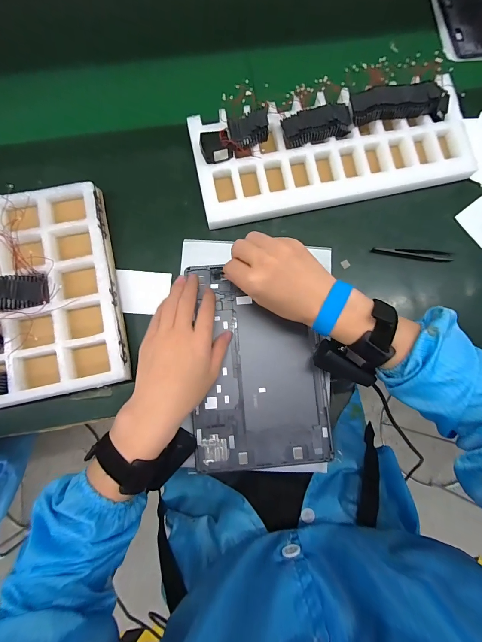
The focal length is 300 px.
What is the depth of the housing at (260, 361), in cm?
37.6
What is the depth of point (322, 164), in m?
0.380
